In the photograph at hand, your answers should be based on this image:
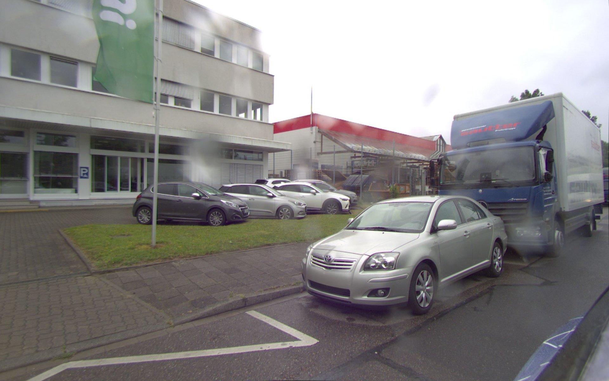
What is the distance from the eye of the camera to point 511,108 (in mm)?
7736

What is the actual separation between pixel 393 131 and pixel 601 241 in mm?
38356

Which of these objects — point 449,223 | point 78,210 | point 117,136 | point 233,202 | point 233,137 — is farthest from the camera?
point 233,137

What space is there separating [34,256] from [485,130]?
33.7ft

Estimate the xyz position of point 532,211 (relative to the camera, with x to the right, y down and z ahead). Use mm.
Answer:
(4781, 488, 6483)

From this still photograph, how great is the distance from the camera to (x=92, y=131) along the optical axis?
15.6m

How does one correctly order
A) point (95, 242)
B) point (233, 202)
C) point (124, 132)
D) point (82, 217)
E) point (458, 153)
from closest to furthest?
point (95, 242), point (458, 153), point (233, 202), point (82, 217), point (124, 132)

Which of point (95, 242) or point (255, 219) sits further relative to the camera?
point (255, 219)

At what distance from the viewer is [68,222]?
10.7m

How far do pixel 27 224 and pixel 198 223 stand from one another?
5.14m

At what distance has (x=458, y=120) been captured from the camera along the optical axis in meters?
8.82

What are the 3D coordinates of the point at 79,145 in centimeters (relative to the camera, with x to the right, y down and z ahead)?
(-1138, -206, 1621)

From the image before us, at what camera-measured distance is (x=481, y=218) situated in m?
5.45

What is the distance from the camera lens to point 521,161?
7.90 metres

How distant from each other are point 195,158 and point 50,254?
14.4 metres

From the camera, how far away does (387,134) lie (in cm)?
4480

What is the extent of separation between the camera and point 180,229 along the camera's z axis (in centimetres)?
916

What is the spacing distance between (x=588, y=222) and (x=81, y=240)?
46.2 feet

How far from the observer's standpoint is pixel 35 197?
49.5 feet

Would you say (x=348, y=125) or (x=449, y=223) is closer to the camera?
(x=449, y=223)

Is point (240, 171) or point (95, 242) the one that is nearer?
point (95, 242)

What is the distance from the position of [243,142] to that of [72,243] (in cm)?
1380

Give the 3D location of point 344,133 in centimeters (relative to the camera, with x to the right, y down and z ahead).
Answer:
(540, -626, 3838)
